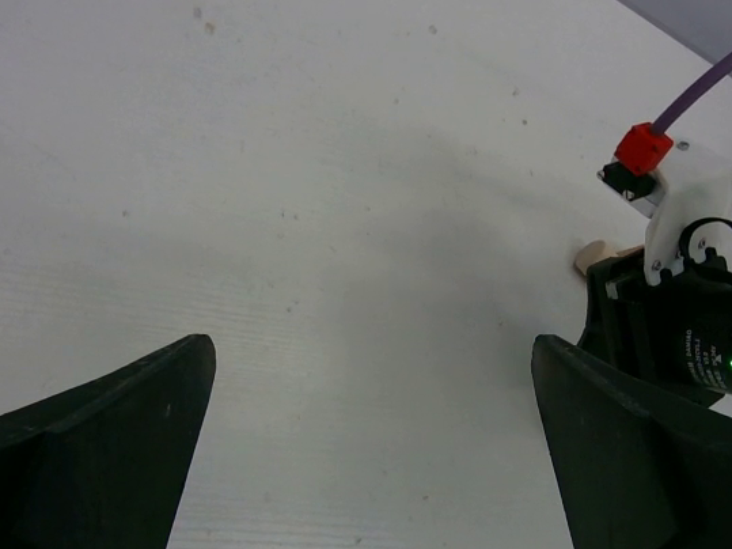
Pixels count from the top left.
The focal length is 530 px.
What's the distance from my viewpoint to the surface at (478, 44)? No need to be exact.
44 cm
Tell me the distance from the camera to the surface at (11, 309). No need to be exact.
25 cm
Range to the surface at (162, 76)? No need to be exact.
31 cm
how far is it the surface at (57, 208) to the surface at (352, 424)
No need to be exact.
20 cm
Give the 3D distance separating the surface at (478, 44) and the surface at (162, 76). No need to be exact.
26 cm
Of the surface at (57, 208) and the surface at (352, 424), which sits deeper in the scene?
the surface at (352, 424)
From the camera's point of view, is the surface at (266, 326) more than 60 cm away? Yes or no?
no
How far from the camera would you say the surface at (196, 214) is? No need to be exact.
30 cm
